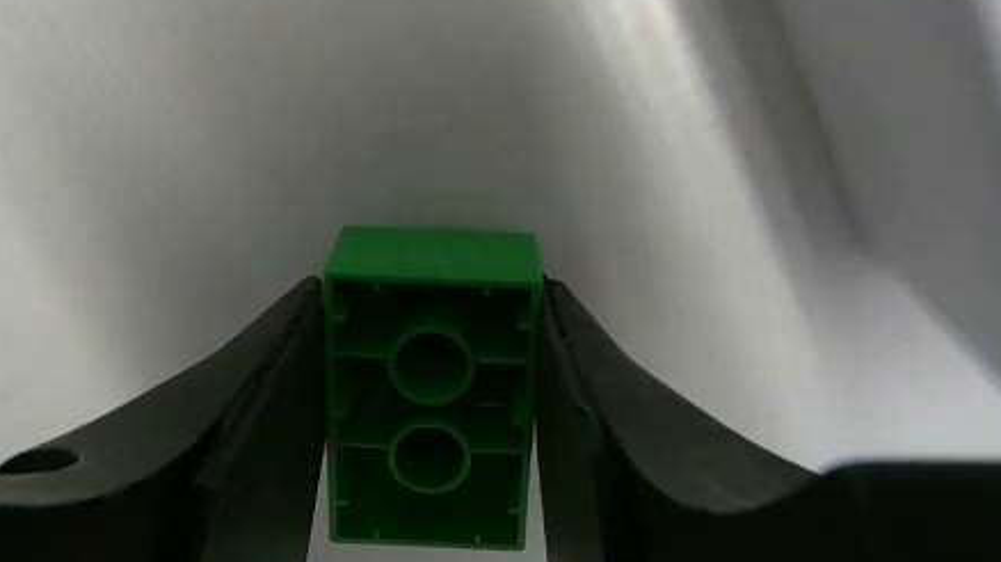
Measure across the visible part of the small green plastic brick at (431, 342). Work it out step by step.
Physical size: about 5.1 cm
Edge pixels: (424, 545), (435, 230)
Size in pixels = sqrt((435 - 424)^2 + (545 - 230)^2) = 315 px
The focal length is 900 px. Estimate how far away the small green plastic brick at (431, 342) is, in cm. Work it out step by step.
Distance = focal length * physical size / size in pixels = 900 * 5.1 / 315 = 14.6 cm
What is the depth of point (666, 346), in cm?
15.6
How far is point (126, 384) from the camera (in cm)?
16.1
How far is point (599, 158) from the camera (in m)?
0.15
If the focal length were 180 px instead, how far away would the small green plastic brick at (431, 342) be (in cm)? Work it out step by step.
Distance = focal length * physical size / size in pixels = 180 * 5.1 / 315 = 2.9 cm
